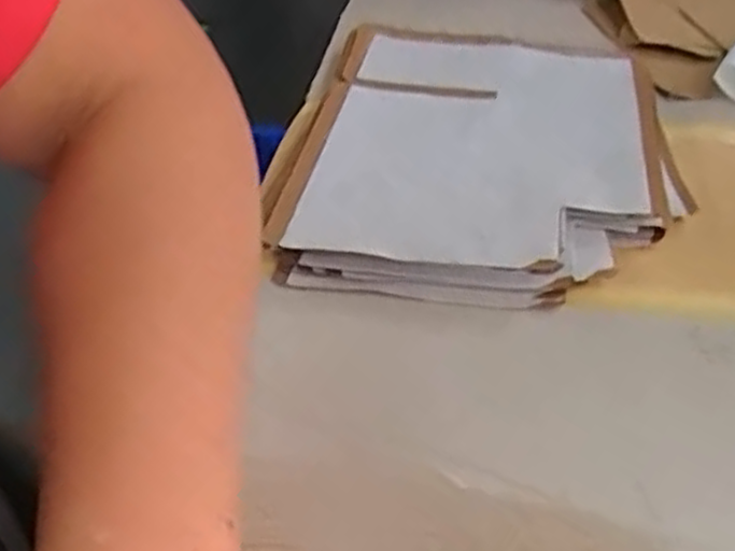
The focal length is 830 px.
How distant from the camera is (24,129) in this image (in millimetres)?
278

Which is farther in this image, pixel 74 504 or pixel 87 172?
pixel 87 172

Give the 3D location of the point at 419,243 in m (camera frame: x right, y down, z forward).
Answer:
(0.025, -0.015, 0.391)

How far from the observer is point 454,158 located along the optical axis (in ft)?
1.455

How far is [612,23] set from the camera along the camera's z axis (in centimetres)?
61.5

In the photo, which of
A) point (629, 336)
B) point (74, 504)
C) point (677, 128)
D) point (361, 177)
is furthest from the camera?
point (677, 128)

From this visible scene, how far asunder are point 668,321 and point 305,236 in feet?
0.576

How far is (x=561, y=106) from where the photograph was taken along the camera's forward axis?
1.635 ft

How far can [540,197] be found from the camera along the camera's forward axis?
16.27 inches

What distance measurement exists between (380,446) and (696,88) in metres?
0.342

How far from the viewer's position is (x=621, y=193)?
1.372ft

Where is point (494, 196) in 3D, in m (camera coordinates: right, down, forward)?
(0.064, -0.040, 0.416)

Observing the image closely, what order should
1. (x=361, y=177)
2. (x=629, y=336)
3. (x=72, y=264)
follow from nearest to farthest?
(x=72, y=264) < (x=629, y=336) < (x=361, y=177)

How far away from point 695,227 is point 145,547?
1.075 feet

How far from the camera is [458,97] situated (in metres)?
0.501

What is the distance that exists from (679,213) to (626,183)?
0.109 ft

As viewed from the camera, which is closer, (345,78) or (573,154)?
(573,154)

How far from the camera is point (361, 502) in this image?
314 millimetres

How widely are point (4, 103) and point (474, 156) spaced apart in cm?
24.3

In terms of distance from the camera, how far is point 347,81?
52.3 cm

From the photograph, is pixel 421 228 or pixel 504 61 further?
pixel 504 61

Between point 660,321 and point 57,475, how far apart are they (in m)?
0.266

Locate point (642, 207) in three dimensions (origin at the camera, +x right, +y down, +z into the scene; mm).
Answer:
(140, -35, 413)
